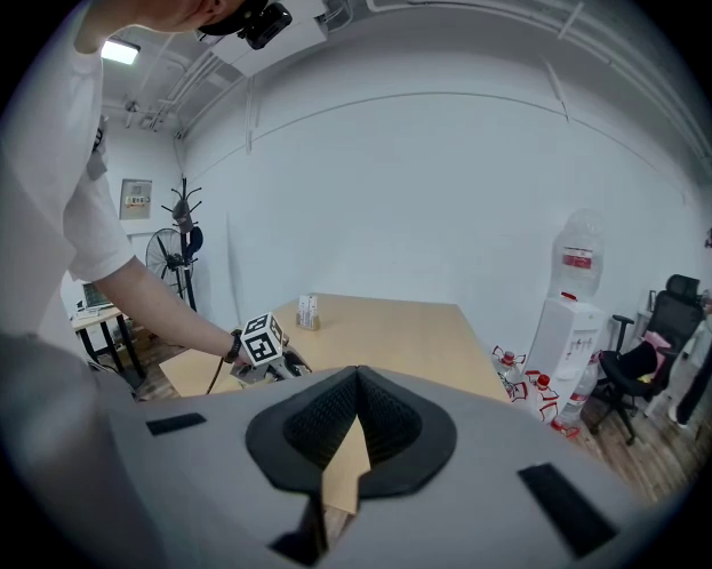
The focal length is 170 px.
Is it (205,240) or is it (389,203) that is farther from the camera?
(205,240)

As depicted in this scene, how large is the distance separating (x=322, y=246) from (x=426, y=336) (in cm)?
87.9

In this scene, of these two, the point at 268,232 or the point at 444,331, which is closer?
the point at 444,331

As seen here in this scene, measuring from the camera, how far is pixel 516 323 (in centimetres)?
85.7

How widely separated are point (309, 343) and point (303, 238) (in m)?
0.851

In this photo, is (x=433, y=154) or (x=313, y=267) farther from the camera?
(x=313, y=267)

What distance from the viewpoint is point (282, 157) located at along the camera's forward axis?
1131mm

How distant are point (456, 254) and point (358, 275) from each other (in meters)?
0.622

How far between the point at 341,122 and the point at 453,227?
1044 mm

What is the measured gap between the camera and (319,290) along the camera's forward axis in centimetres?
126.1

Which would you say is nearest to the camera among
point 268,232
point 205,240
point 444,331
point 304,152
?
point 444,331

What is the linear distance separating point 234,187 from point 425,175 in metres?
1.705

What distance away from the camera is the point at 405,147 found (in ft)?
2.825

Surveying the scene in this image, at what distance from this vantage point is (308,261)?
124.1cm

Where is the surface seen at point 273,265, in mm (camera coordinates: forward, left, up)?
(1364, 689, 156)

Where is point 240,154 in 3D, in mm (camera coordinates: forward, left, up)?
(1268, 1141, 1272)

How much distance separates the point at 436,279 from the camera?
38.53 inches

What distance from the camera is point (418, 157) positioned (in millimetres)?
851

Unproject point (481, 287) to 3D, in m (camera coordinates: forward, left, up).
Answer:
(0.897, -0.748, -0.020)

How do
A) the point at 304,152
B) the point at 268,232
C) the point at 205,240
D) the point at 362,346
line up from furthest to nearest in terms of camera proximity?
the point at 205,240 → the point at 268,232 → the point at 304,152 → the point at 362,346

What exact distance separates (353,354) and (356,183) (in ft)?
3.252

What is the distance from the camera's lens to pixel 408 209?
945 mm

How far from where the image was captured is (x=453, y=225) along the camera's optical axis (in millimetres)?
883
